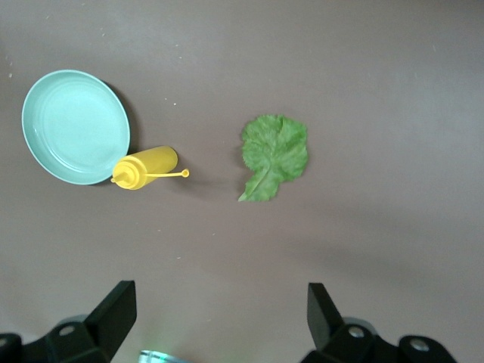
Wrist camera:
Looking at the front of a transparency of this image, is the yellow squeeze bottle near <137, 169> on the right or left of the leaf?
left
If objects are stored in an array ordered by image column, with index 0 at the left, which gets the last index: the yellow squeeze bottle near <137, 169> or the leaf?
the leaf
